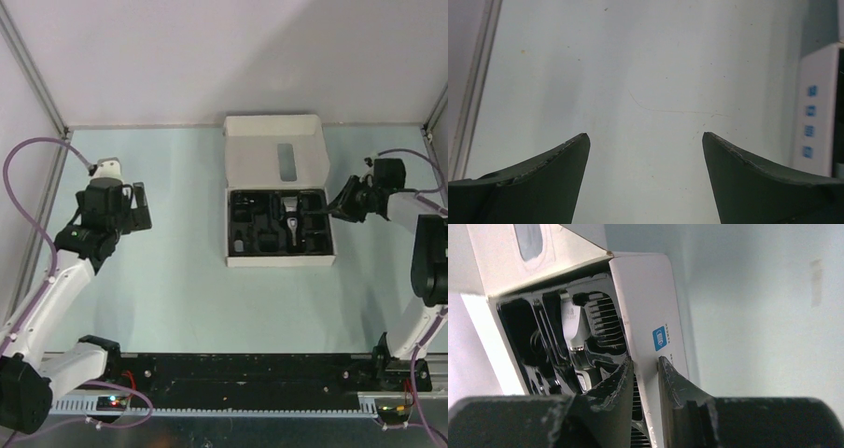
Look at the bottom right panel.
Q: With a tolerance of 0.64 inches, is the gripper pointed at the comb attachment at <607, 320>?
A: no
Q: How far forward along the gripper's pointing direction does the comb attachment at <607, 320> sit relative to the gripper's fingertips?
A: about 1 inch
